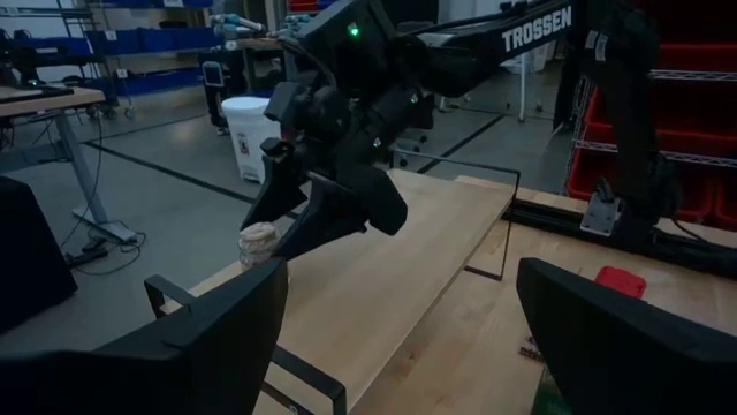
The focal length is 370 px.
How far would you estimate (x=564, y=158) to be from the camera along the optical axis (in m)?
3.297

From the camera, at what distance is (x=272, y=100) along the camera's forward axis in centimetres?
31.6

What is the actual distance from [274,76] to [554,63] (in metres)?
4.419

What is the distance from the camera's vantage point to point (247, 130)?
8.670 feet

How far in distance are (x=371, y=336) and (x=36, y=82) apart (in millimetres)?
2454

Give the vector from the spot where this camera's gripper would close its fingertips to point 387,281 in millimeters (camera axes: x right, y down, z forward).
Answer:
(5, 47, 241)

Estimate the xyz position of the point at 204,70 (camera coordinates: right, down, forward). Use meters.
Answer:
(-1.606, -1.349, 3.570)

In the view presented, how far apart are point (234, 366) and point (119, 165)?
12.788 ft

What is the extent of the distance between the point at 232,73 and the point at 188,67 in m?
2.369

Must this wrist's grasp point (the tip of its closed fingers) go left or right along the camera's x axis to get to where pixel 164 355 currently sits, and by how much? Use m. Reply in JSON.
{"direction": "left", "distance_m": 0.041}

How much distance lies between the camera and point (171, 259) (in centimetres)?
198.9

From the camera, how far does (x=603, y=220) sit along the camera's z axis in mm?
693

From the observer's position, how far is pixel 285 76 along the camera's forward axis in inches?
138.76

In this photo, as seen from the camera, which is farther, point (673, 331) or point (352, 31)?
point (352, 31)

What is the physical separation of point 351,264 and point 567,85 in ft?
13.978

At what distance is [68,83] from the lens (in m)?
1.974

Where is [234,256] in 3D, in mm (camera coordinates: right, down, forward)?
(-737, 246, 2008)

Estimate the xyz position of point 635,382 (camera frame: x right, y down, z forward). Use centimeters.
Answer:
(4.7, 3.1, 6.6)

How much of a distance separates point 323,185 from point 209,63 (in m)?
3.808

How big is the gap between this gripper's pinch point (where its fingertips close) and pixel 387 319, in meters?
0.207

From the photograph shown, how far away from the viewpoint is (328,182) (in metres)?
0.292

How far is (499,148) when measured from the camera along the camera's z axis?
3546mm

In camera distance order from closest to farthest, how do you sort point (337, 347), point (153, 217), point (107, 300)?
point (337, 347), point (107, 300), point (153, 217)

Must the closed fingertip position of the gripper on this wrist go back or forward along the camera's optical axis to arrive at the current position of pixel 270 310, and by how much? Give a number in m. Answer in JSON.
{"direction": "back", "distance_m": 0.018}

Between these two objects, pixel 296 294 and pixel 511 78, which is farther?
pixel 511 78

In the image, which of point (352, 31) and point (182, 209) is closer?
point (352, 31)

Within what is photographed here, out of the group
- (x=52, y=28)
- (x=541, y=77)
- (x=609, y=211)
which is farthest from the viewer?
(x=541, y=77)
